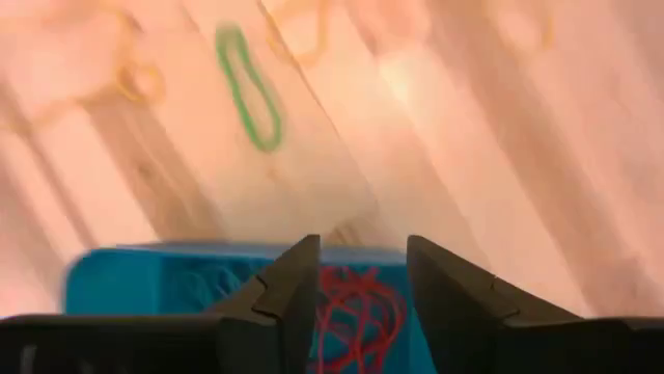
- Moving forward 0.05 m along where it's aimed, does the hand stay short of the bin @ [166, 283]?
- yep
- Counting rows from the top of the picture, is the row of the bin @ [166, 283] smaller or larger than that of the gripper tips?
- larger
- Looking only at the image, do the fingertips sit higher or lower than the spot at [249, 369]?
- higher
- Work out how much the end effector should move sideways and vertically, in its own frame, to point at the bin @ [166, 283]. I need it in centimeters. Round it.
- left 12 cm, then down 7 cm
